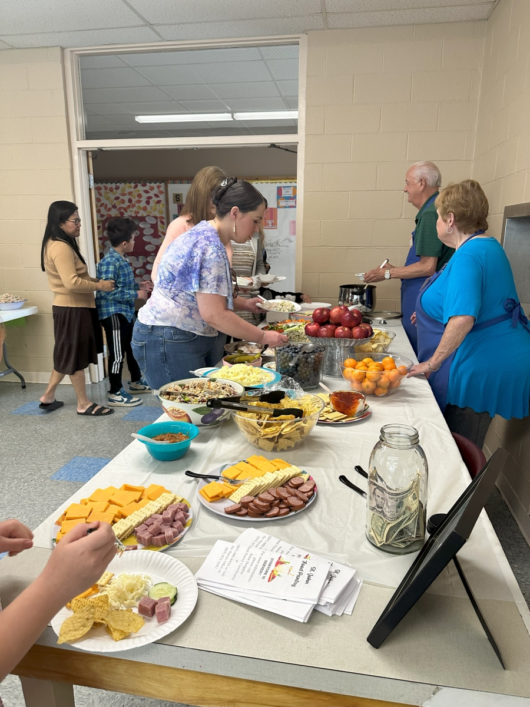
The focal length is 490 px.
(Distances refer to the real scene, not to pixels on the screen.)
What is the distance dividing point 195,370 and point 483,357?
48.5 inches

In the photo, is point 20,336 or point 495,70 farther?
point 20,336

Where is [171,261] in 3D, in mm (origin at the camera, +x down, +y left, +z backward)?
(-355, 359, -1872)

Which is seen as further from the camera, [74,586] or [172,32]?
[172,32]

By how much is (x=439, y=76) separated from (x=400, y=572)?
394cm

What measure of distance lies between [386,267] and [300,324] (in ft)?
4.07

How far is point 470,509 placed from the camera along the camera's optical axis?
0.64m

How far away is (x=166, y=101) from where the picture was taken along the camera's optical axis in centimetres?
520

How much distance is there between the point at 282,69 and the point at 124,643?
4477mm

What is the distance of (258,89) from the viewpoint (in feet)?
15.3

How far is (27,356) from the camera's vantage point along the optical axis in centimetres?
480

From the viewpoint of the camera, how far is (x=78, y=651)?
0.75m

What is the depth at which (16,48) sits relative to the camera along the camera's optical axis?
4.19 m

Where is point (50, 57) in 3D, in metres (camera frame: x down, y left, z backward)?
(-2.54, 1.84, -4.17)

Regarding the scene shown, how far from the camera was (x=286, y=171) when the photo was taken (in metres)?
7.18

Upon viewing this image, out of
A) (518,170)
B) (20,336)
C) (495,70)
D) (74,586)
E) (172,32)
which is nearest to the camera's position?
(74,586)

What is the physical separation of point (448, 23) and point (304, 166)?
1437mm

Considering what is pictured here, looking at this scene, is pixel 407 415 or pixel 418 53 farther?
pixel 418 53

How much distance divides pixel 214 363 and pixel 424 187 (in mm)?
2015

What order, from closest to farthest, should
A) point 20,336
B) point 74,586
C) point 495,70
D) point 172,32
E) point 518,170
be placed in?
point 74,586
point 518,170
point 495,70
point 172,32
point 20,336

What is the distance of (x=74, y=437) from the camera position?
3467 mm

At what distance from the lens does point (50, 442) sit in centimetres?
338

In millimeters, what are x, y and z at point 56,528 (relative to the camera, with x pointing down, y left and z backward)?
(346, 413, -965)
